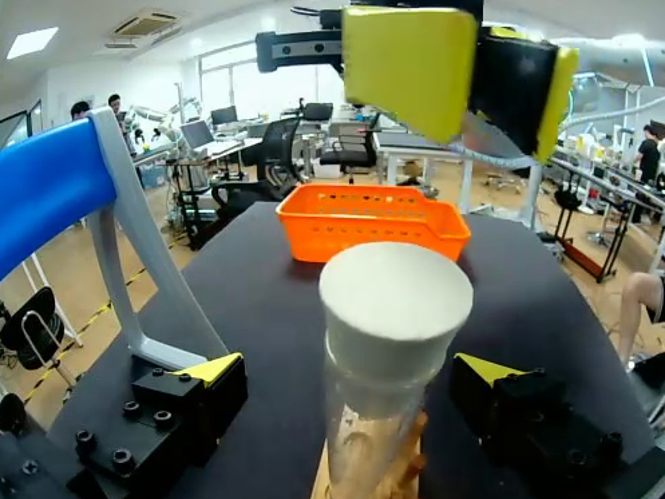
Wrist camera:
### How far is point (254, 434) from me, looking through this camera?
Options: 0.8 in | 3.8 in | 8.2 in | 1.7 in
8.2 in

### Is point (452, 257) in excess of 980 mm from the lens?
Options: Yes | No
No

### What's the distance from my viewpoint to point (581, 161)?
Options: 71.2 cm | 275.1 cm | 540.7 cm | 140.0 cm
275.1 cm

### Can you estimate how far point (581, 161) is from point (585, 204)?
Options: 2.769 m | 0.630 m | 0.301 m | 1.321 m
0.630 m

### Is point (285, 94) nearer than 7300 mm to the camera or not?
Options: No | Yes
Yes

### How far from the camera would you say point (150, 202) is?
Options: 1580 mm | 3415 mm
3415 mm

